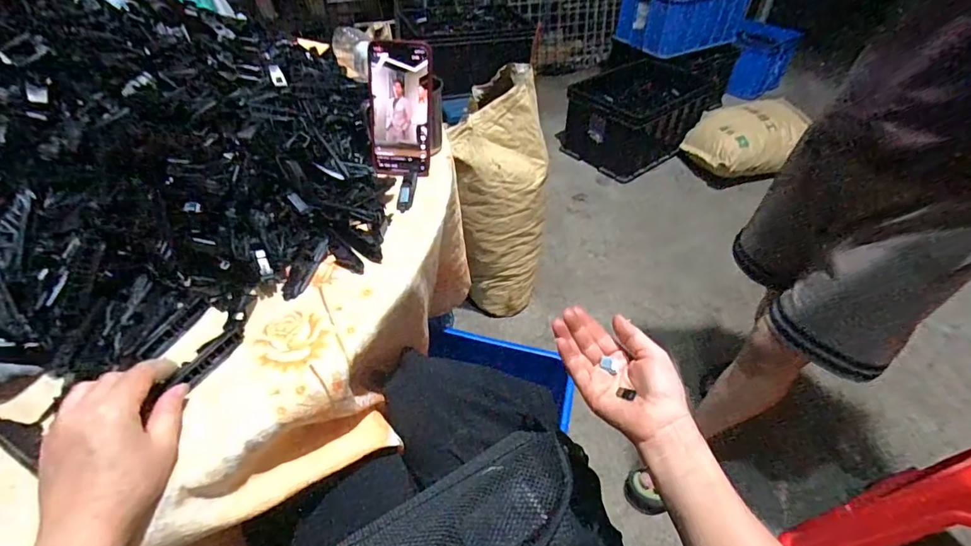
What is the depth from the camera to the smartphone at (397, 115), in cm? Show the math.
Edges: (399, 40), (402, 175)
Physical size across the line of sight ≈ 17.4 cm
Size in the image = sqrt((402 - 399)^2 + (175 - 40)^2) = 135 px
Focal length ≈ 460 px
Distance from the camera = focal length * physical size / size in the image = 460 * 17.4 / 135 = 59.3 cm
